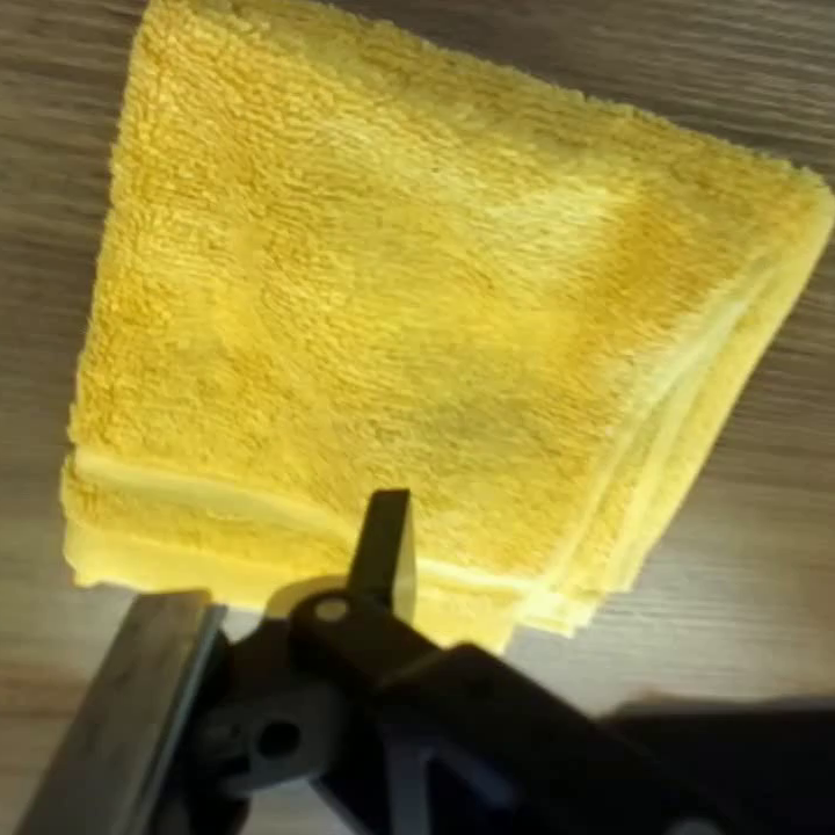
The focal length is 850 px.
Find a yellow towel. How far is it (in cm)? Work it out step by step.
Position in the image: (448, 285)
Endpoints: (98, 277), (744, 380)
Span in the image = sqrt((744 - 98)**2 + (380 - 277)**2) = 654 px
Real span ~ 16.1 cm
Distance from the camera = focal length * real span / span in the image = 850 * 16.1 / 654 = 20.9 cm
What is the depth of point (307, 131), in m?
0.184
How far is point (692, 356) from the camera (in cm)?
20.8
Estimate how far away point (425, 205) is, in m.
0.194
